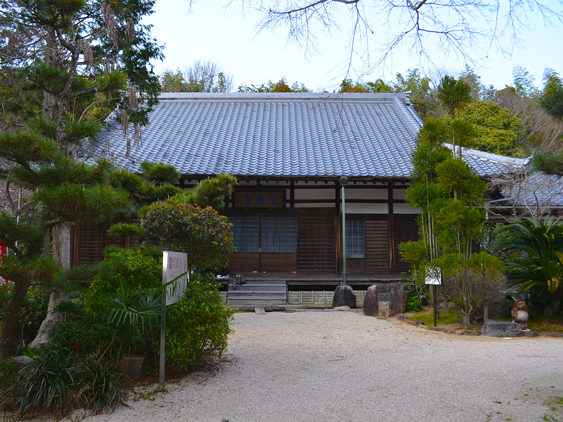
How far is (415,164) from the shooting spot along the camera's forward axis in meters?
8.02

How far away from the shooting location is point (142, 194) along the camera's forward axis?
825 cm

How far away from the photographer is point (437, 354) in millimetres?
5566

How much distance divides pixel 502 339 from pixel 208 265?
15.0ft

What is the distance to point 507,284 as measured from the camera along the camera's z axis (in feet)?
24.8

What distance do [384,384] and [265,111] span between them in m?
13.7

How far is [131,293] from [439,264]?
490cm

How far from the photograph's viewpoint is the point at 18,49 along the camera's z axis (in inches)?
230

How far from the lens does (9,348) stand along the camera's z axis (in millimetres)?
4402

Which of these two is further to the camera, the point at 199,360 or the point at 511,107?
the point at 511,107

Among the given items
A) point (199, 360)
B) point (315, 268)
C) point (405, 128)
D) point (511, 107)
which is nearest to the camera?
point (199, 360)

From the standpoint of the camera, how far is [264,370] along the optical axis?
195 inches

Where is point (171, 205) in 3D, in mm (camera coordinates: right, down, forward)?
(-1568, -84, 6188)

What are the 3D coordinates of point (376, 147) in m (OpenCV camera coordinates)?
(2.96, -1.99, 13.55)

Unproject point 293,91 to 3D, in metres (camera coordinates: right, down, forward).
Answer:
(0.70, -7.06, 25.45)

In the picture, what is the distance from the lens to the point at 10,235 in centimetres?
399

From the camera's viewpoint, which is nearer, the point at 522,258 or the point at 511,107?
the point at 522,258

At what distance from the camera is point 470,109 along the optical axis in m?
19.6

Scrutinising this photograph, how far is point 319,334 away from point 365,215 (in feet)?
19.4

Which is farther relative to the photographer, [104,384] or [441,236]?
[441,236]

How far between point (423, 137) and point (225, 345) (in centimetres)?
559

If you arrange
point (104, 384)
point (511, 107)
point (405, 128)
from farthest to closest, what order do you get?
point (511, 107) → point (405, 128) → point (104, 384)

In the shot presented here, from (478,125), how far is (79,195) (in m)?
19.2
